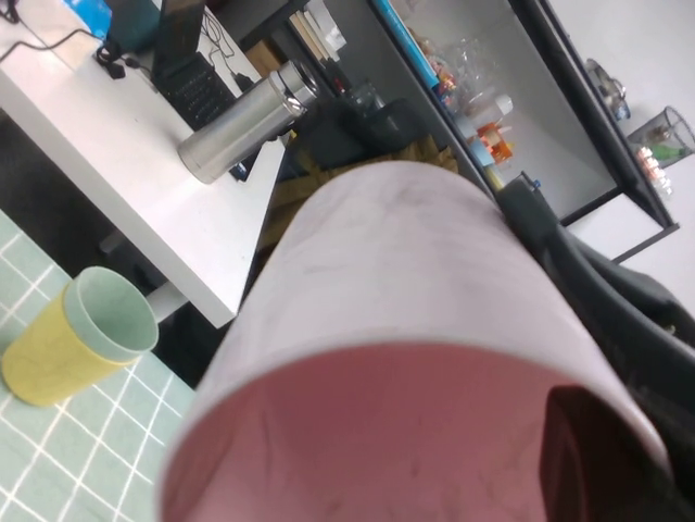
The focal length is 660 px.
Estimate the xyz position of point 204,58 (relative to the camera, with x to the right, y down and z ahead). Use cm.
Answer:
(-31.3, -45.1, 142.8)

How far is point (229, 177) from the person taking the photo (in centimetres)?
120.0

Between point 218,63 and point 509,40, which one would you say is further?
point 509,40

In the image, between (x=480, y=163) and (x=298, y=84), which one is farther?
(x=480, y=163)

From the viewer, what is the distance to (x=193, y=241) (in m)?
0.915

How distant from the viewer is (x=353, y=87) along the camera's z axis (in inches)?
94.71

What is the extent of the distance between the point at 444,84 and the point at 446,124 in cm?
15.8

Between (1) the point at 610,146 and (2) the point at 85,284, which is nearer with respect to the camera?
(2) the point at 85,284

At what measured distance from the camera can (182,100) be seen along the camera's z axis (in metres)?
1.194

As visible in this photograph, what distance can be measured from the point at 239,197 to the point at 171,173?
205 mm

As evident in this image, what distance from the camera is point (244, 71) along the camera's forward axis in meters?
1.769

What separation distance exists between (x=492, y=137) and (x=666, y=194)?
74.5cm

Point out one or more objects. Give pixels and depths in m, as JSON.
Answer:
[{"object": "yellow cup", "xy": [65, 348], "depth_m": 0.472}, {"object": "white desk", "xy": [98, 141], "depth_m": 0.851}, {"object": "silver flask", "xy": [245, 120], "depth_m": 1.032}, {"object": "green grid mat", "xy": [65, 468], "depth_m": 0.503}]

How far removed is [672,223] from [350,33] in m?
1.501

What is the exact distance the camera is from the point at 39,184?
192.6 centimetres

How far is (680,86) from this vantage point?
267.6cm

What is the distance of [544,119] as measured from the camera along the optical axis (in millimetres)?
2763

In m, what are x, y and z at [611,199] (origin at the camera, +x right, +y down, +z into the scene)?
(1.141, -0.297, 2.901)
